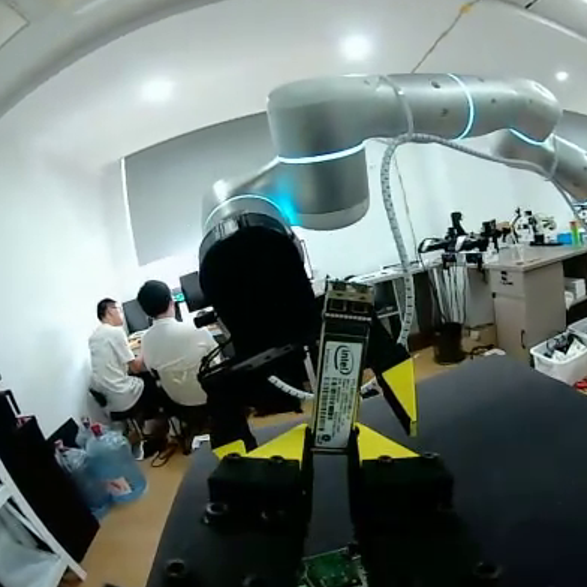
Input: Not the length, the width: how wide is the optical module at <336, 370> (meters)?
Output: ~0.015m.
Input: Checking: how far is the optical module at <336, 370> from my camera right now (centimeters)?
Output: ~10.6cm.
